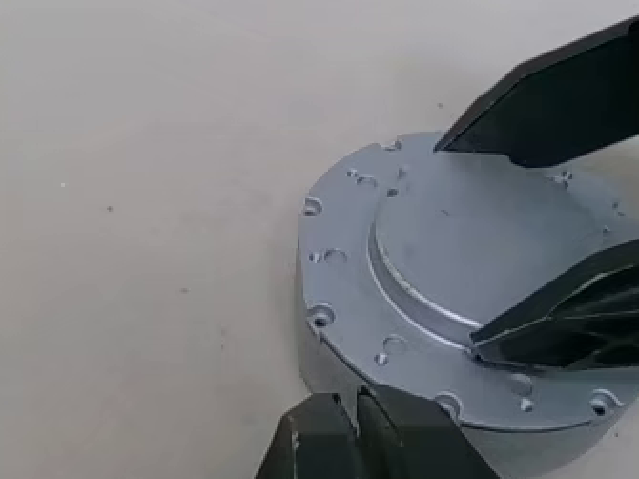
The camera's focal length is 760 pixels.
### what's the real distance pixel column 462, row 168 to pixel column 227, row 415
In cm, please. A rough figure will do.
8 cm

### Between pixel column 48, row 418 and pixel column 506, row 86, how far is it (cm)? A rough figure will do.
13 cm

### From the camera, how far is pixel column 273, row 449 (cm)? A rough figure will do.
8 cm

### Find the distance between pixel column 273, row 449 and pixel column 430, row 239. In cm, please. A rough figure will do.
9 cm

